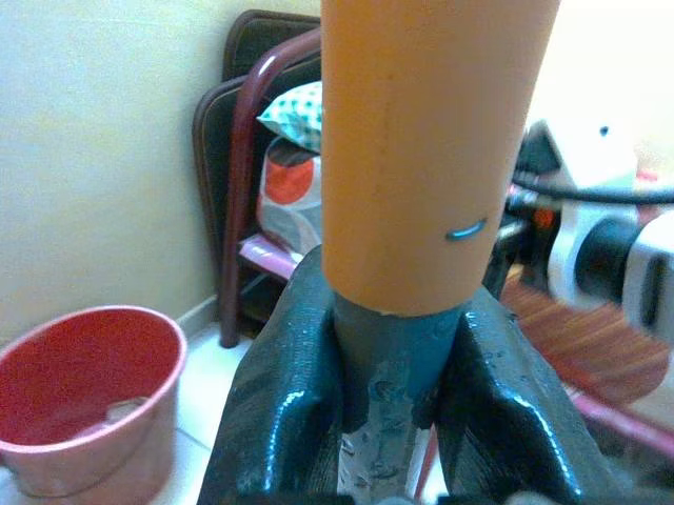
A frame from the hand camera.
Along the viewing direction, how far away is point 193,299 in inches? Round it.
The camera is 42 inches from point 193,299.
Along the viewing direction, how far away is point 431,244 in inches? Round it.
The camera is 2 inches from point 431,244.
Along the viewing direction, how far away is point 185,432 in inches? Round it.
The camera is 35 inches from point 185,432.
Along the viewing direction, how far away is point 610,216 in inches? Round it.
The camera is 8 inches from point 610,216.
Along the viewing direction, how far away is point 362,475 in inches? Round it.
The camera is 3 inches from point 362,475.
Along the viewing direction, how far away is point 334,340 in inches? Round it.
The camera is 3 inches from point 334,340.
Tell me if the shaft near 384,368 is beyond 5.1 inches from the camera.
Nope
